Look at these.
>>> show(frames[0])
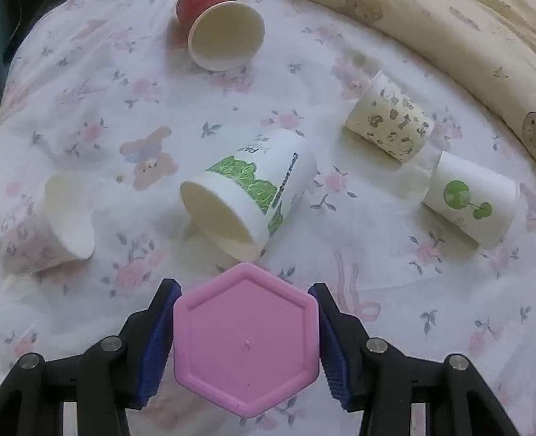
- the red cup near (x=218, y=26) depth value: 10.0in
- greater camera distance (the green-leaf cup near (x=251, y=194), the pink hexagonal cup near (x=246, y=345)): the green-leaf cup
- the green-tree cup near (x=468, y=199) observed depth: 7.9in
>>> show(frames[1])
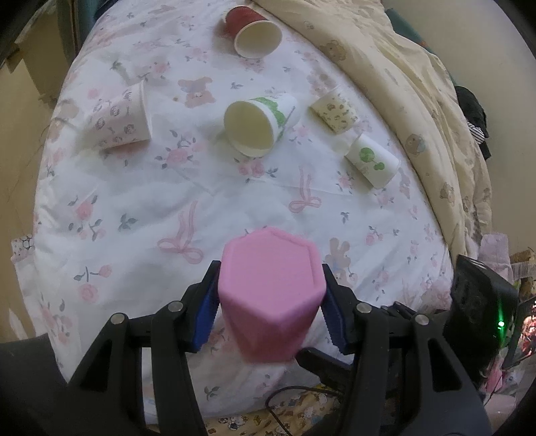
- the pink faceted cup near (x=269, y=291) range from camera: 3.3in
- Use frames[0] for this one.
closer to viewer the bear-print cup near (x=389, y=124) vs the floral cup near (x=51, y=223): the floral cup
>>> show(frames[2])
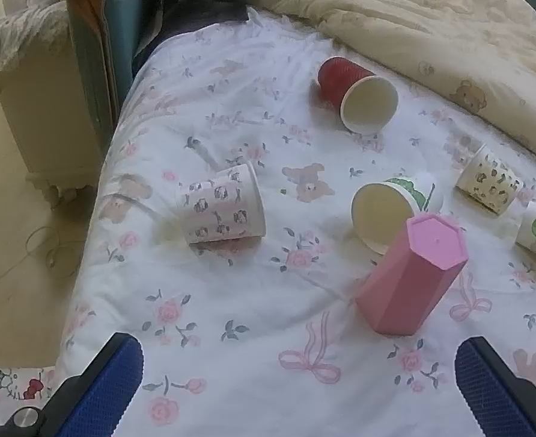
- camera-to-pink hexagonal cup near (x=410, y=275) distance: 9.5in
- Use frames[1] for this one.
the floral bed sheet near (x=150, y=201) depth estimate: 7.4in
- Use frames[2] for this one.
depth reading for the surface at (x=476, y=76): 20.1in
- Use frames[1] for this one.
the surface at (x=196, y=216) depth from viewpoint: 8.2in
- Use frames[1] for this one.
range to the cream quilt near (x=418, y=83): 17.2in
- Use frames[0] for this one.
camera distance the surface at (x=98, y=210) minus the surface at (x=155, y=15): -4.1in
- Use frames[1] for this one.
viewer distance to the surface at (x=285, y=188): 10.4in
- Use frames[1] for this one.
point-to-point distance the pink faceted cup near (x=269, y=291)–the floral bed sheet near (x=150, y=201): 6.6in
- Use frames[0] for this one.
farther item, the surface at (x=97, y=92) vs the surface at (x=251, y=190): the surface at (x=97, y=92)
